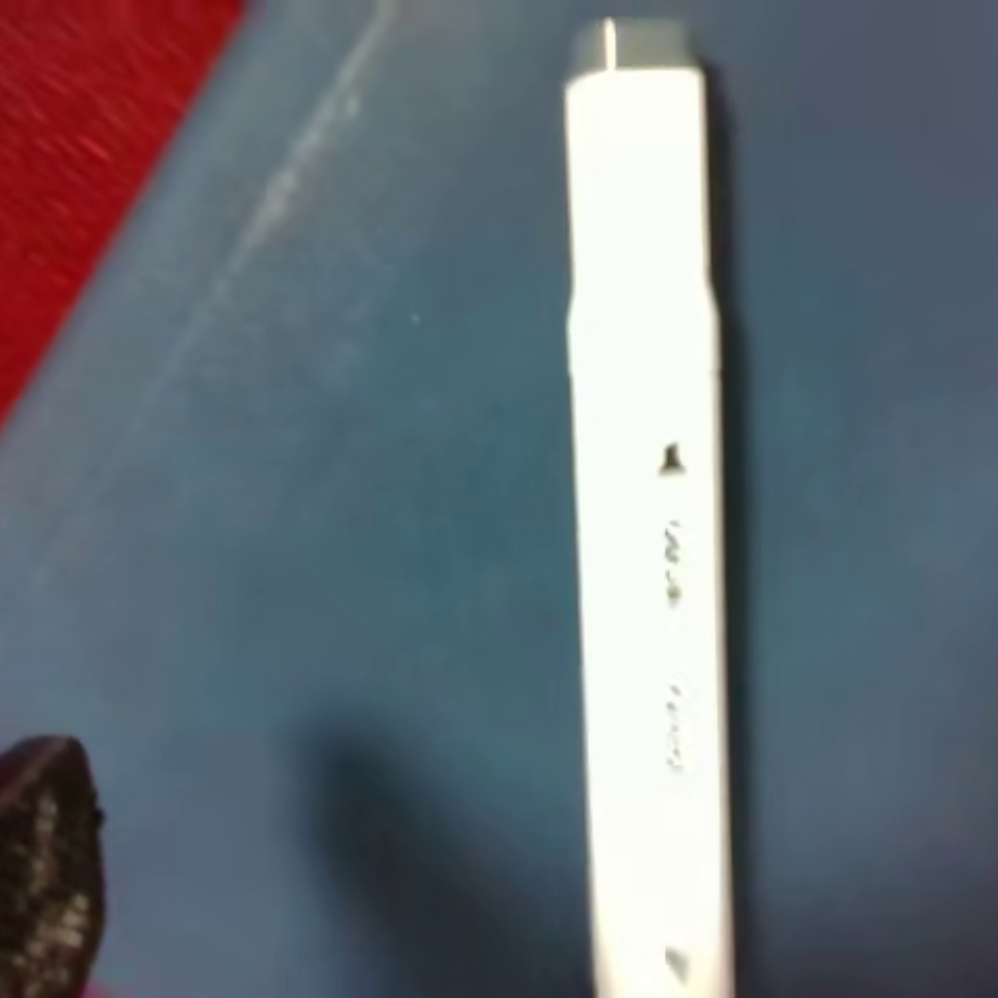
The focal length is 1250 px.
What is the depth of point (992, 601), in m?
0.14
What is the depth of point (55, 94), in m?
0.17
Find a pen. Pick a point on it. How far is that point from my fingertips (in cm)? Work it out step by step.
Where the fingertips would meet: at (576, 828), depth ≈ 12.0 cm
Pen: at (647, 522), depth ≈ 13.0 cm
Forward = object depth - fingertip depth = 13.0 - 12.0 = 1.0 cm
Right of the fingertips ≈ 0.8 cm
Down from the fingertips ≈ -2.9 cm
Total distance = sqrt(forward^2 + right^2 + down^2) = sqrt(1.0^2 + 0.8^2 + (-2.9)^2) = 3.2 cm
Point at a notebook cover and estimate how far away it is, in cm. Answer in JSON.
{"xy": [327, 541], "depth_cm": 15.0}
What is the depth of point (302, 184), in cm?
14.0
